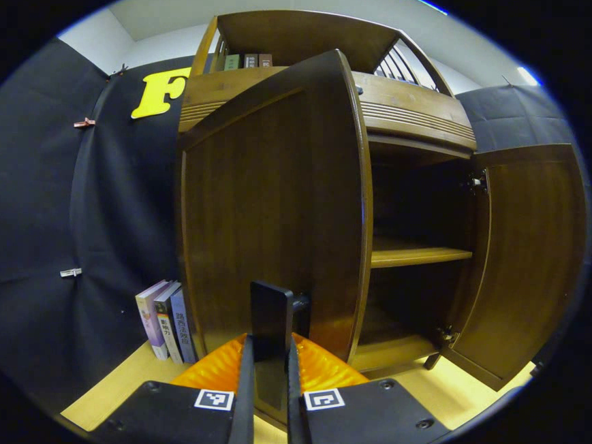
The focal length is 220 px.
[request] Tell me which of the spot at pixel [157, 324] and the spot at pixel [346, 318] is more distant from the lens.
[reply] spot at pixel [157, 324]
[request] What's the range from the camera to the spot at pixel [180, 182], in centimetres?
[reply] 30.0
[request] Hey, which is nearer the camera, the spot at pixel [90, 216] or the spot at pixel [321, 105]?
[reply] spot at pixel [321, 105]
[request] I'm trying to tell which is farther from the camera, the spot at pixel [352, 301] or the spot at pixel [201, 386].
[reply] spot at pixel [352, 301]
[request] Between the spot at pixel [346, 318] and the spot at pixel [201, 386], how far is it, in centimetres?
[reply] 10.2
